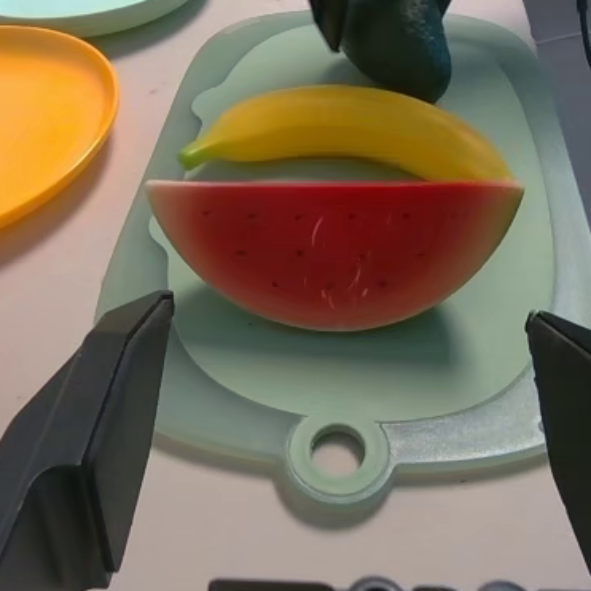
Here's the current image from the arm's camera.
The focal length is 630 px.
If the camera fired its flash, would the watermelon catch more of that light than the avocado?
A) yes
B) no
A
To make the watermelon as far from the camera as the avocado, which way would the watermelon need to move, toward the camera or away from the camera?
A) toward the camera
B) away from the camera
B
